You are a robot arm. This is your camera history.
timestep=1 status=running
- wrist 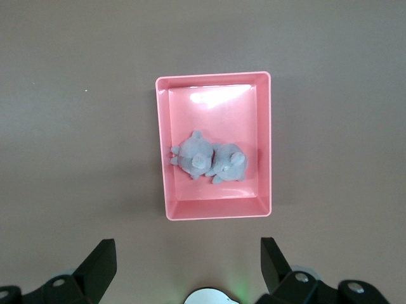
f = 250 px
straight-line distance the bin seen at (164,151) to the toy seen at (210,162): 0.11m
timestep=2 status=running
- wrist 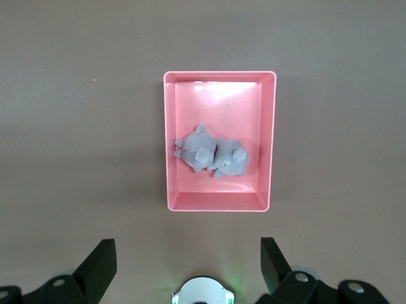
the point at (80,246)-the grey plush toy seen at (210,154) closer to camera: the grey plush toy seen at (210,154)
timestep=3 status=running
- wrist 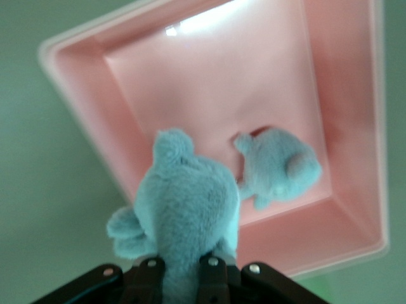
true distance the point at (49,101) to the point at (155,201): 0.23m
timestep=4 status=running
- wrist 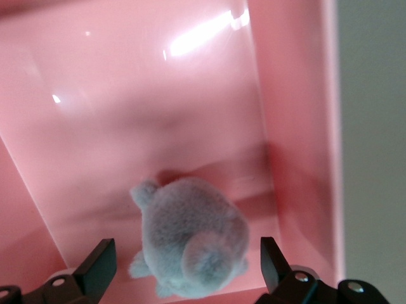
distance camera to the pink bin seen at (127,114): 0.20m
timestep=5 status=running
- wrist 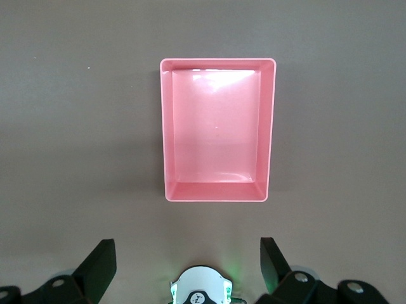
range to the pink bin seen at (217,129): 0.64m
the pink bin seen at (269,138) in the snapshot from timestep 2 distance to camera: 0.57m
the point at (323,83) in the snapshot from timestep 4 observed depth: 0.19m
